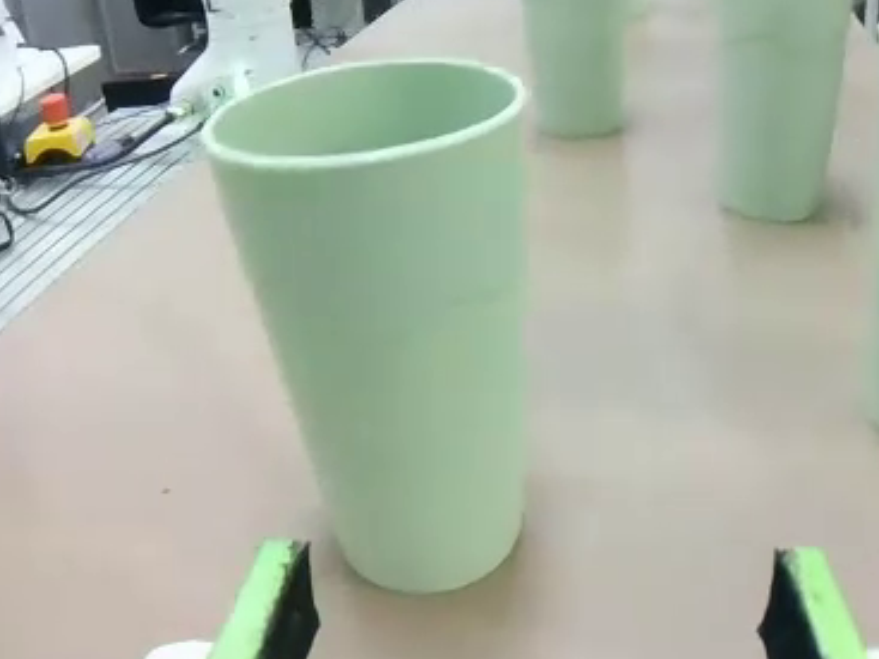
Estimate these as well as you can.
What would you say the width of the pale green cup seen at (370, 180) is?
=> ~73 mm
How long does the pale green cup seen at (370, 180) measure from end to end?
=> ~173 mm
